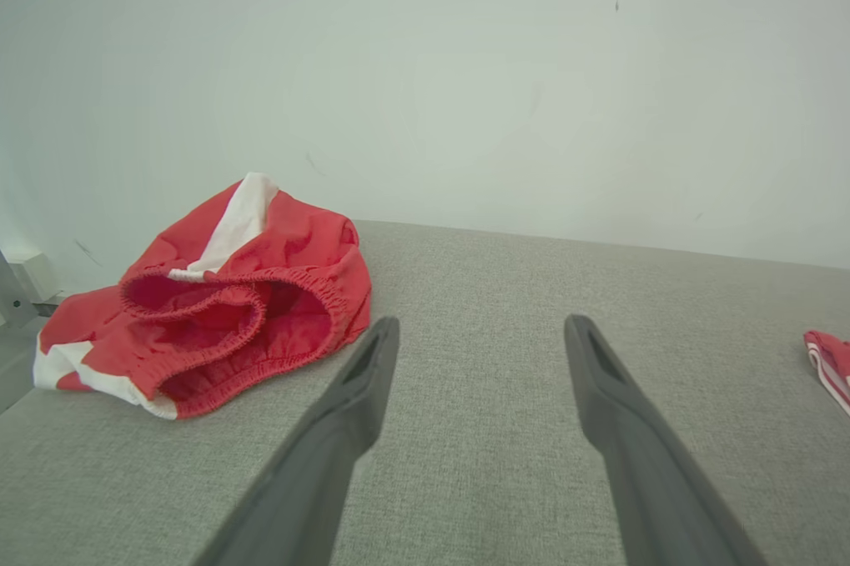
distance camera to the garment at 237,303: 22.8 cm
